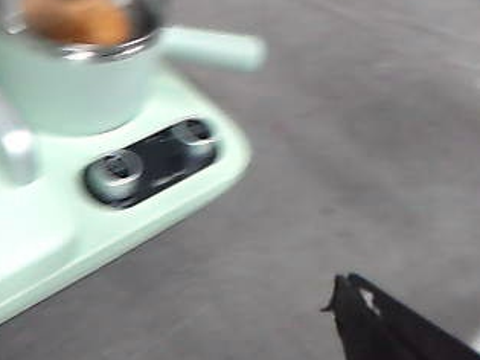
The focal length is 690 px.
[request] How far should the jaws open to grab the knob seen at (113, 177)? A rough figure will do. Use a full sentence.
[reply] The knob seen at (113, 177) is roughly 5 centimetres across.
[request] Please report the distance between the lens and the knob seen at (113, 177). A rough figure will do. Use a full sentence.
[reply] From the lens, the knob seen at (113, 177) is about 50 centimetres away.
